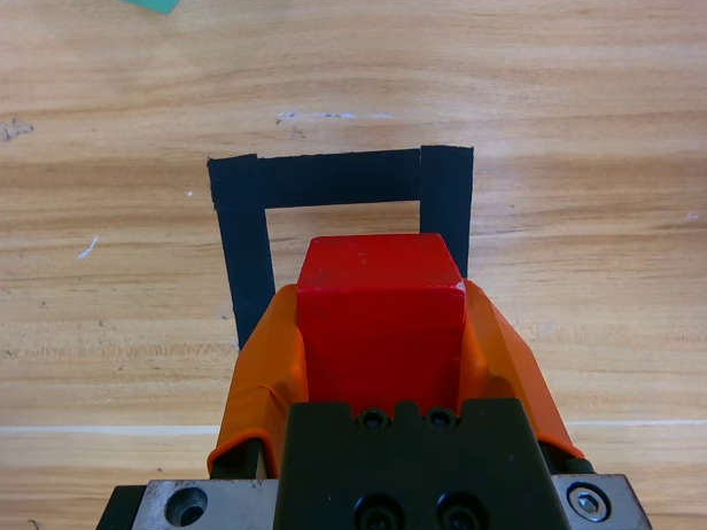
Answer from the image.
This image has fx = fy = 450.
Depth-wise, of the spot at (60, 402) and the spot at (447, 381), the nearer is the spot at (447, 381).
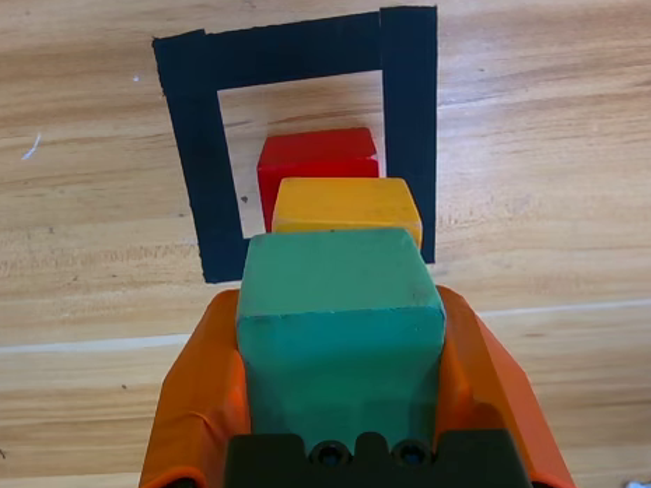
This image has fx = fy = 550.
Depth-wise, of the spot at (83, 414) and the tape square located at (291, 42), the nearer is the tape square located at (291, 42).
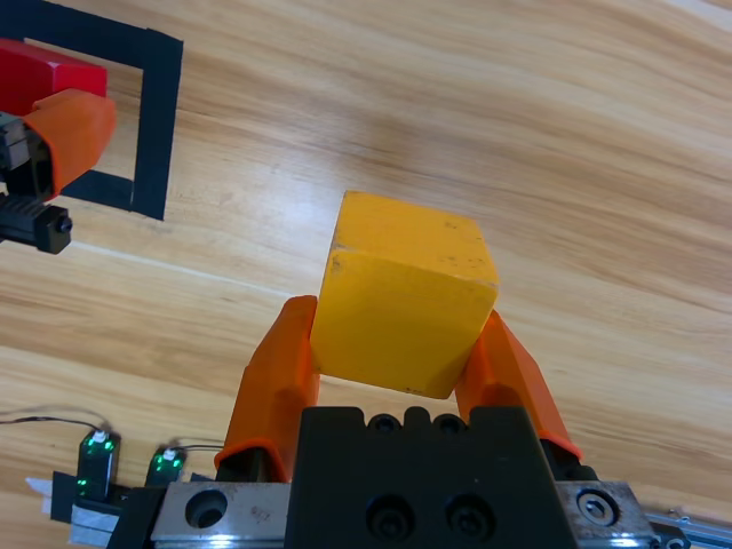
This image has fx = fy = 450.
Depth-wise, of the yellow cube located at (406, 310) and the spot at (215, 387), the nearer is the yellow cube located at (406, 310).
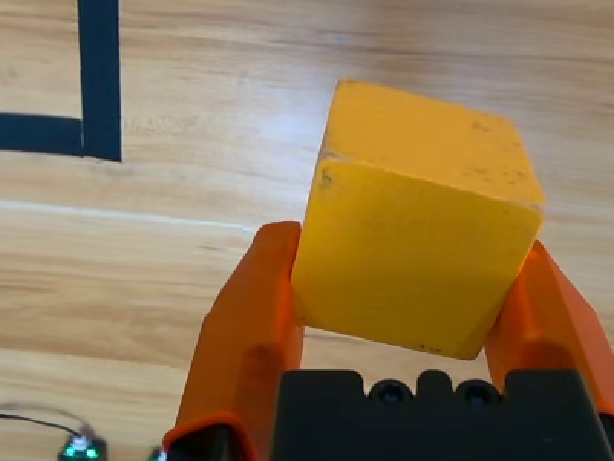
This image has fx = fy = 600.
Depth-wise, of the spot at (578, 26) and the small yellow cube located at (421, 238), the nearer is the small yellow cube located at (421, 238).
